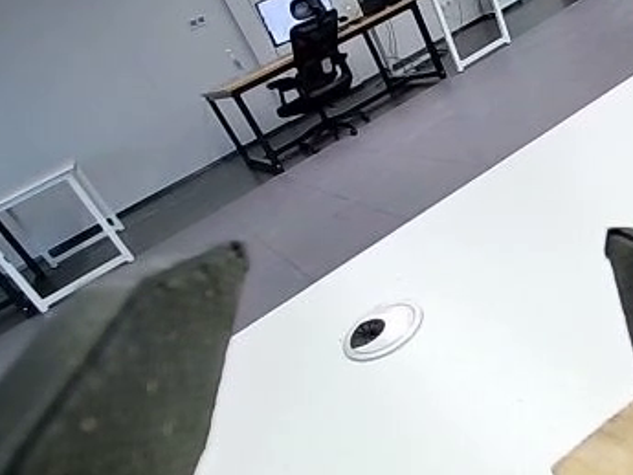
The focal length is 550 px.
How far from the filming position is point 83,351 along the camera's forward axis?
63 millimetres

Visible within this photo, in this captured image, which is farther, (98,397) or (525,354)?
(525,354)

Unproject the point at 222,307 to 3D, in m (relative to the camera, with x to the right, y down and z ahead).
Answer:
(-0.015, 0.012, 0.095)

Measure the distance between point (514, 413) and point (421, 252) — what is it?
0.194 meters

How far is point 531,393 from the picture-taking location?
0.868ft

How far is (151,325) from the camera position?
0.073 meters

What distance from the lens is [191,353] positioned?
8.3 centimetres

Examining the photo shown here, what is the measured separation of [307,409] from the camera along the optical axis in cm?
33.6

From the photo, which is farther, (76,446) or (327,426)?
(327,426)

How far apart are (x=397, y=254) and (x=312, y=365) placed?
0.127 metres

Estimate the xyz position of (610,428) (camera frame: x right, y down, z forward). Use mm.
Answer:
(107, 70, 191)

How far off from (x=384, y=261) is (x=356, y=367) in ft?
0.417

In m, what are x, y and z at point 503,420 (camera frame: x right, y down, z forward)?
(0.090, 0.089, 0.259)

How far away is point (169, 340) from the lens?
0.077m

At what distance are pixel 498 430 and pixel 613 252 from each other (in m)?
0.192

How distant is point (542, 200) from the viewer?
423 millimetres

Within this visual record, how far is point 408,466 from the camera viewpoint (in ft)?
0.862

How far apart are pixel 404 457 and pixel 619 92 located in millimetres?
465

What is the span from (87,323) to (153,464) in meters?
0.019

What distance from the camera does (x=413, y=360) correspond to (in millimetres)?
328
